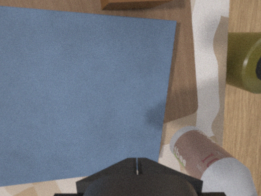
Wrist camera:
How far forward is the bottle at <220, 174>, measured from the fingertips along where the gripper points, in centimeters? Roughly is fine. 6
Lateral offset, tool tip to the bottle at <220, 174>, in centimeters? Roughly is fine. right 10
